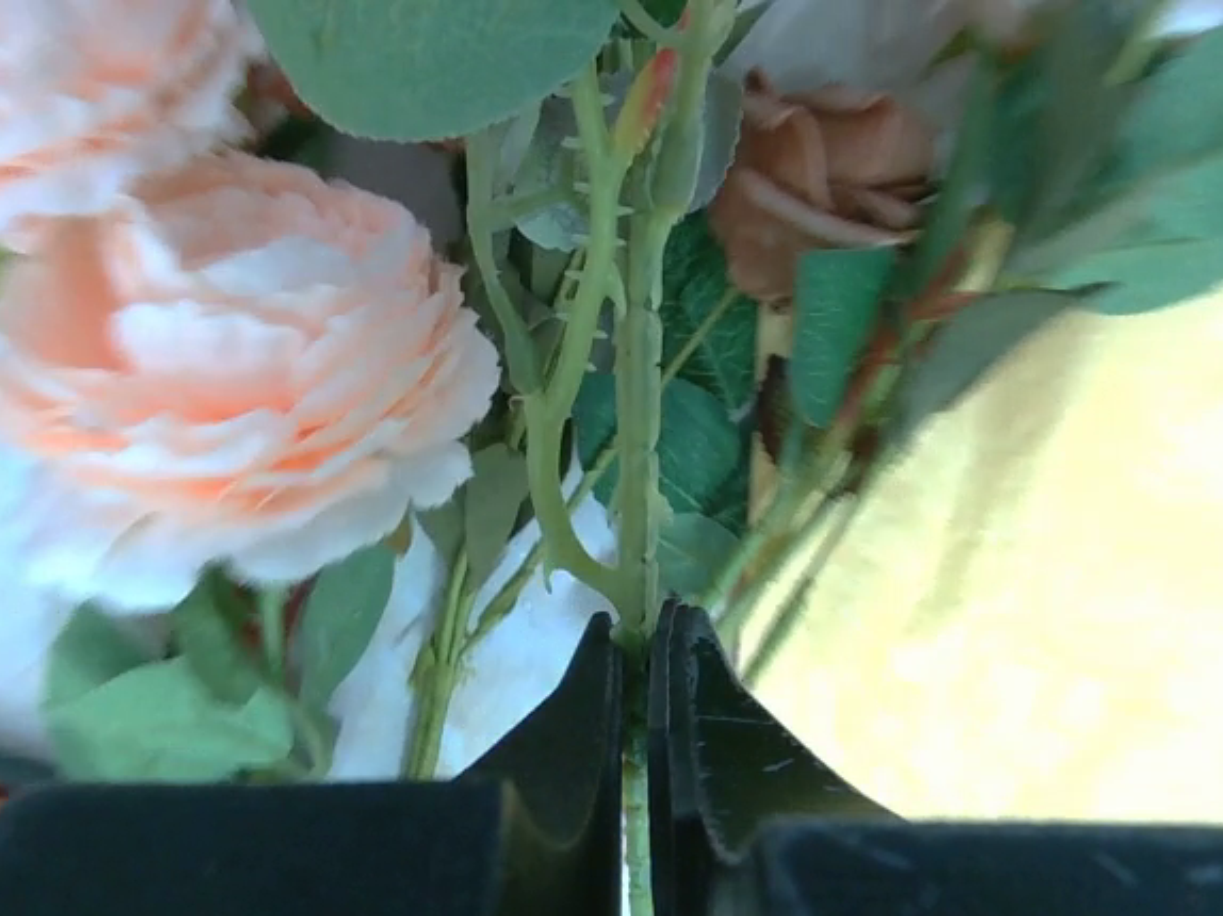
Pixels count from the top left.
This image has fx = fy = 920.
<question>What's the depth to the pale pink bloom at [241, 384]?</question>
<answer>Approx. 12.1 centimeters</answer>
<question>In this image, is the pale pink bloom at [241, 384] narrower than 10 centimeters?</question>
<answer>Yes</answer>
